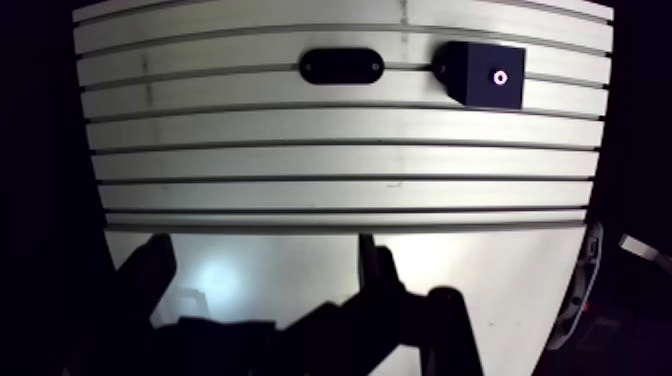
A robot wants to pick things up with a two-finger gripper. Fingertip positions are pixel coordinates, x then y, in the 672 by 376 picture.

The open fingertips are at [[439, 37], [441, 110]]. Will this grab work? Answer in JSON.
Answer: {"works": false, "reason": "misses"}

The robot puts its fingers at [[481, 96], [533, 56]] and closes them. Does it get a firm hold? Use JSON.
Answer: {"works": false, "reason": "finger_hits_object"}

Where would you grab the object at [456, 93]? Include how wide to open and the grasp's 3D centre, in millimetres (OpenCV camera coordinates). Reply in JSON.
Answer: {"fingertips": [[479, 110], [482, 36]], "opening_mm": 90, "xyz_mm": [177, -148, 413]}

